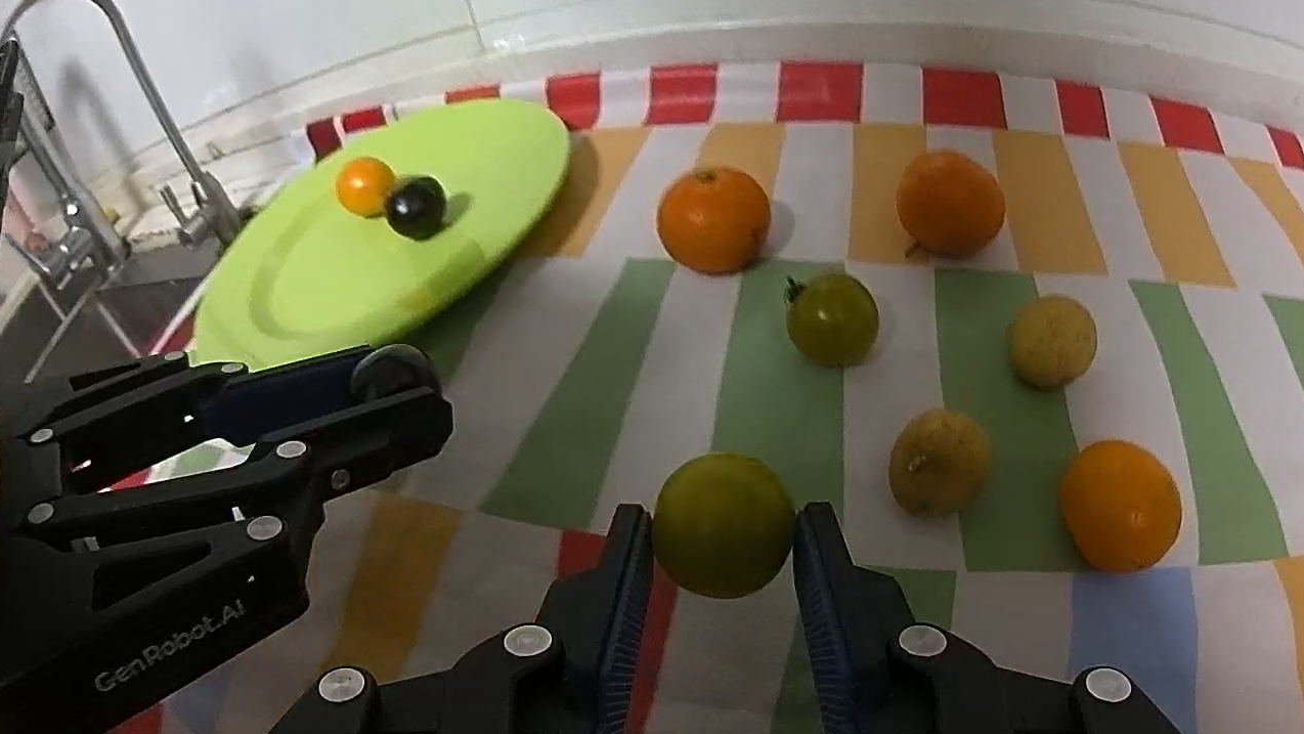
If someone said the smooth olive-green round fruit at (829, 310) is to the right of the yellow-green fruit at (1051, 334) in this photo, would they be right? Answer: No
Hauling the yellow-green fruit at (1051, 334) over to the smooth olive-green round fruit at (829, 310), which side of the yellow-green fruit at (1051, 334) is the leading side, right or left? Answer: Left
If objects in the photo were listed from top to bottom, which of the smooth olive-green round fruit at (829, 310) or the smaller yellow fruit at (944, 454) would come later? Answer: The smaller yellow fruit
